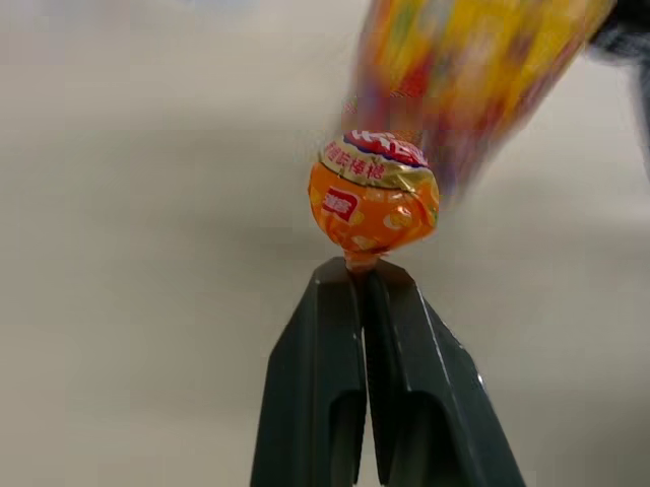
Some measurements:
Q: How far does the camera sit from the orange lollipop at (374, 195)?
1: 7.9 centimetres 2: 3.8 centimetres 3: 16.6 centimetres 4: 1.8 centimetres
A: 1
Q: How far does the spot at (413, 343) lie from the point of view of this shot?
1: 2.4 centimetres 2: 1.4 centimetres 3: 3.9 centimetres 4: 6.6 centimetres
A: 4
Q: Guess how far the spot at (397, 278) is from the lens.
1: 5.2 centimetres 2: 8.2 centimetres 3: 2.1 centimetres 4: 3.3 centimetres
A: 2
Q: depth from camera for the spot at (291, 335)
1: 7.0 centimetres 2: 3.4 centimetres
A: 1
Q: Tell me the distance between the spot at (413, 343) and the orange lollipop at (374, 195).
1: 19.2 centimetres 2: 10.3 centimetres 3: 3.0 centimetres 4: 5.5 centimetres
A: 3
